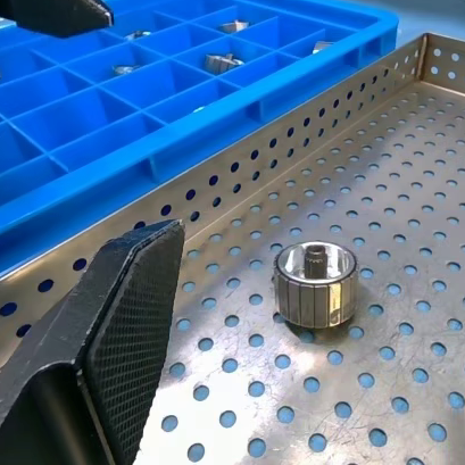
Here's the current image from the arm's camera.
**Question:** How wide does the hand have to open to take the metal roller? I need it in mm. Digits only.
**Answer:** 34

